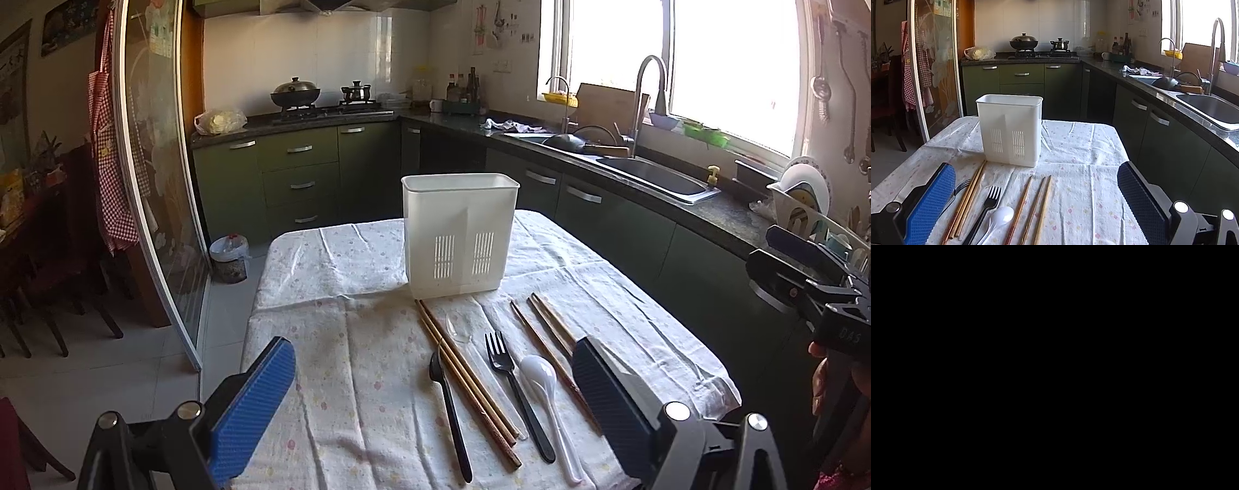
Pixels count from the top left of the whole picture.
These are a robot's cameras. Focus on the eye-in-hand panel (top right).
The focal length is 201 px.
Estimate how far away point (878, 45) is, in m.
2.34
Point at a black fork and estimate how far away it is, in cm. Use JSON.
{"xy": [981, 219], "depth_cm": 30.9}
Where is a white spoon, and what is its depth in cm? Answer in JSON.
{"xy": [987, 237], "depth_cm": 27.2}
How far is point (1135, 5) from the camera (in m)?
1.66
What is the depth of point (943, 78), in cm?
162.8
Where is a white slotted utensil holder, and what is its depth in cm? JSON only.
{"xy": [1010, 129], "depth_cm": 43.6}
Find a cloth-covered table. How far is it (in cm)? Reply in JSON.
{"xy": [1087, 214], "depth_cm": 31.9}
